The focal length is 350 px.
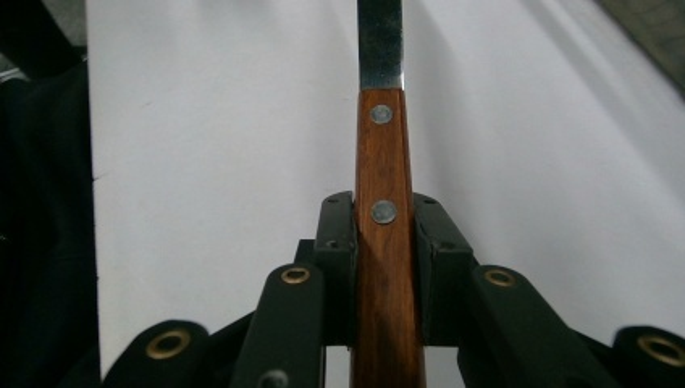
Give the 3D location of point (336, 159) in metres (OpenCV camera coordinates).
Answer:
(-0.002, -0.015, 0.156)

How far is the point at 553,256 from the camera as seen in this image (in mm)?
130

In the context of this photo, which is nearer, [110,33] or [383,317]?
[383,317]

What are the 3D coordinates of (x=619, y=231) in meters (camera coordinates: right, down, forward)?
(0.104, 0.014, 0.130)

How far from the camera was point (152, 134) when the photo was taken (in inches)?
6.83

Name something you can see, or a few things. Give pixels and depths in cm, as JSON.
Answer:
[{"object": "riveted handle", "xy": [385, 243], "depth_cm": 7.0}]

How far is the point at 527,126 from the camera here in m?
0.15

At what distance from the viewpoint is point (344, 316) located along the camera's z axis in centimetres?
6.4

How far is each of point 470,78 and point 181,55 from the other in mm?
153

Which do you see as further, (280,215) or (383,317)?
(280,215)

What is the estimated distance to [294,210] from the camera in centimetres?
14.9

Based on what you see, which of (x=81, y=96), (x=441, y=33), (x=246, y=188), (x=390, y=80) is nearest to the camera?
(x=390, y=80)

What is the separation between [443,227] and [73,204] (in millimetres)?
266

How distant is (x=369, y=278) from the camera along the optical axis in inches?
2.68

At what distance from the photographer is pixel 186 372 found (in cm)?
4.5

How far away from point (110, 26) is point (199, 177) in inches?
4.97

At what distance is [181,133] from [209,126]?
0.01 meters

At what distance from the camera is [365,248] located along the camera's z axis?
0.07 metres
